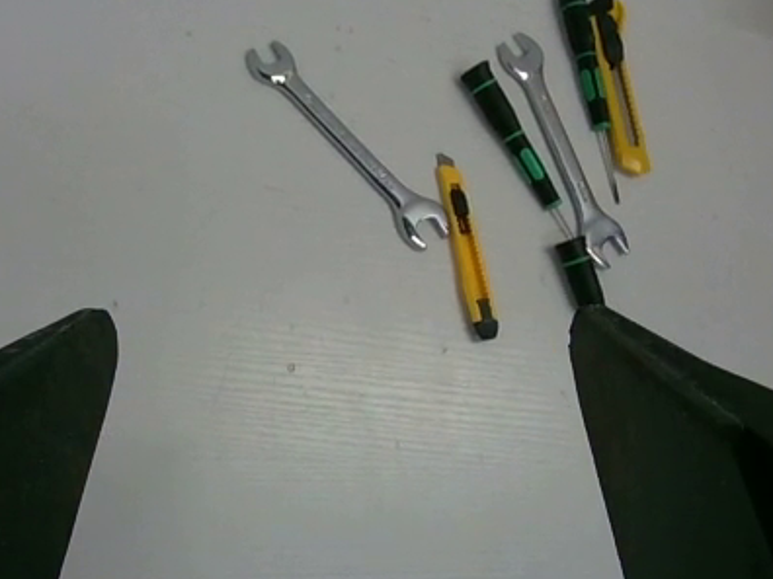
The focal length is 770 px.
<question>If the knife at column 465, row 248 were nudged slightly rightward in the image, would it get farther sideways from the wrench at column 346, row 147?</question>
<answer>Yes.</answer>
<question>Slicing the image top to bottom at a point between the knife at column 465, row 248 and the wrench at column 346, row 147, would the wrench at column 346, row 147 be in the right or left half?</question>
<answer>Left.</answer>
